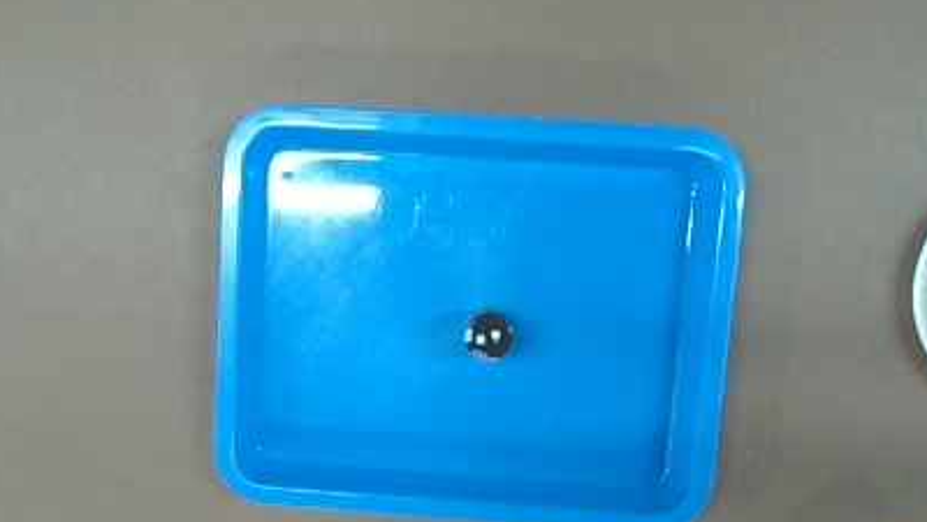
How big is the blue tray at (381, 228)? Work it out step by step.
Real size ≈ 33.4 cm
Edges: (221, 297), (727, 335)
Size in pixels = √((727 − 221)² + (335 − 297)²) = 507 px
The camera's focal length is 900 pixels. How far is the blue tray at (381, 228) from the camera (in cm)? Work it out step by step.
Distance from the camera = focal length × real size ÷ size in pixels = 900 × 33.4 ÷ 507 = 59.3 cm
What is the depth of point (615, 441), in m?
0.623
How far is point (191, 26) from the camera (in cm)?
60.1
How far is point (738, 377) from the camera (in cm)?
61.3
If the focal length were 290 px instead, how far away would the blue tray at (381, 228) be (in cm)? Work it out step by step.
Distance from the camera = focal length × real size ÷ size in pixels = 290 × 33.4 ÷ 507 = 19.1 cm
